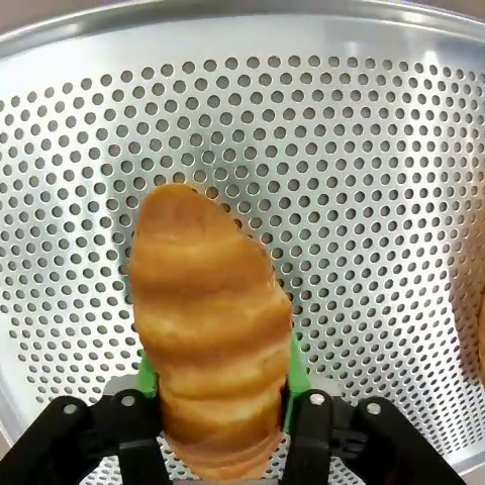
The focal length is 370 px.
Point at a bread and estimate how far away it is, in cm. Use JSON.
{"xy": [214, 312], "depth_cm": 10.4}
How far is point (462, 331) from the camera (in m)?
0.172
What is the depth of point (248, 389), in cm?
10.4
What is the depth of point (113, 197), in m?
0.141
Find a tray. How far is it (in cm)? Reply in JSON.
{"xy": [363, 131], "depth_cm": 13.7}
